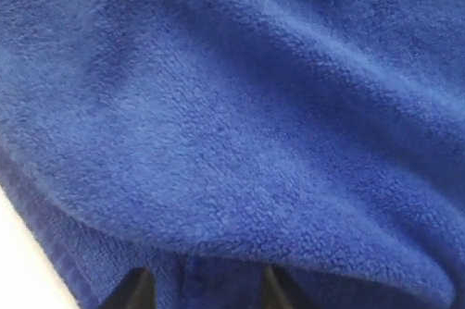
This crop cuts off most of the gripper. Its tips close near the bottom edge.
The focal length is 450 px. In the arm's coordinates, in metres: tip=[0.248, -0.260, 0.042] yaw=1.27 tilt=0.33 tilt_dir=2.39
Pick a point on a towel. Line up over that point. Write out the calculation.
Towel: at (200, 130)
Spot straight below the gripper: (203, 295)
Error right in the picture ≈ -0.002 m
Error up in the picture ≈ 0.044 m
Picture right, in the arm's axes = (cos(yaw), sin(yaw)) = (cos(1.27), sin(1.27)) = (0.296, 0.955)
Picture up, in the arm's axes = (-sin(yaw), cos(yaw)) = (-0.955, 0.296)
Move = error right × picture right + error up × picture up = -0.002 × (0.296, 0.955) + 0.044 × (-0.955, 0.296) = (-0.043, 0.011) m
Goal = tip + move = (0.248, -0.260) + (-0.043, 0.011) = (0.205, -0.249) m
Distance to move = √((-0.043)² + 0.011²) = 0.044 m
Lined up to begin with (within 0.02 m)? 0.044 ≥ 0.02, so no
